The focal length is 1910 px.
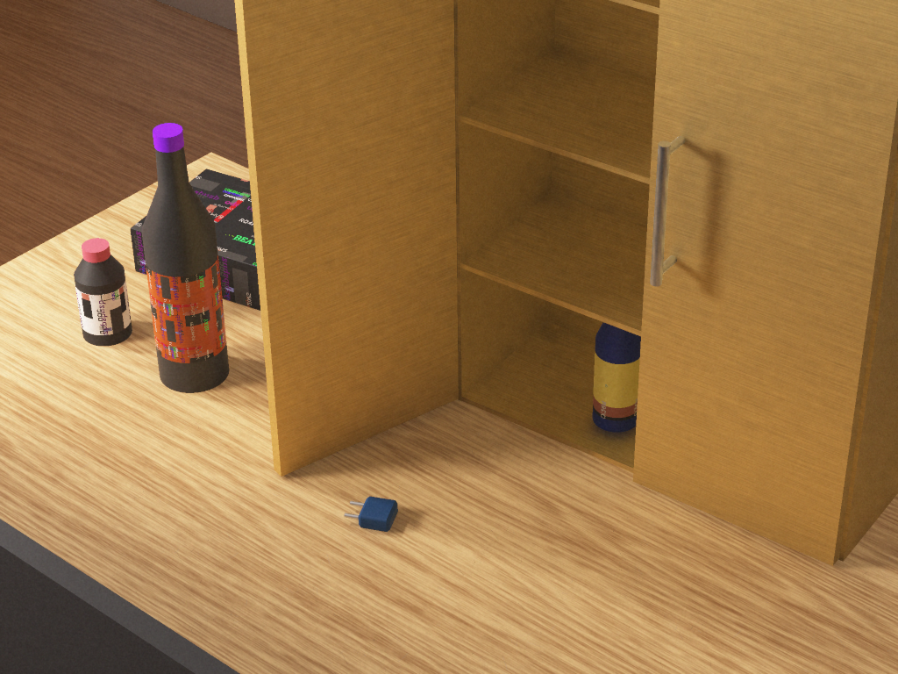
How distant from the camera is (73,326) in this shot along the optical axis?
2.16 metres

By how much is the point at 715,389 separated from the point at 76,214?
2057 millimetres

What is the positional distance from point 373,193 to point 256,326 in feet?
1.26

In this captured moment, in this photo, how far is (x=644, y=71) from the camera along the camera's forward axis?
1896mm

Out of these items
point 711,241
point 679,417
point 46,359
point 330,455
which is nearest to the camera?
point 711,241

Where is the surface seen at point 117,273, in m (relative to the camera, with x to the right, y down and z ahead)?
(-0.364, -0.070, 2.094)

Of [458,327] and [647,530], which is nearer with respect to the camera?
[647,530]

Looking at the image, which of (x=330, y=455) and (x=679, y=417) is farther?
(x=330, y=455)

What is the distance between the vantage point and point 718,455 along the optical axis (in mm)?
1834

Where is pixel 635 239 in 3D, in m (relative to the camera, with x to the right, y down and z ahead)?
(0.192, -0.101, 1.970)

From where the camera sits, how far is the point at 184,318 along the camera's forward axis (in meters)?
2.00

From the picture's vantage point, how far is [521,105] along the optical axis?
1.85 m

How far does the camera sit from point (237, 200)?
7.429 ft

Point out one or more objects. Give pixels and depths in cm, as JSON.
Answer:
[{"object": "charger", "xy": [375, 513], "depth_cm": 186.5}]

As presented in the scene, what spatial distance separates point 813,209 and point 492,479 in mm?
477

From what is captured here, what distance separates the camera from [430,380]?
6.553 ft

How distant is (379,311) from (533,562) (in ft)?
0.97

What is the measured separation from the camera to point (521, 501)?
1903 millimetres
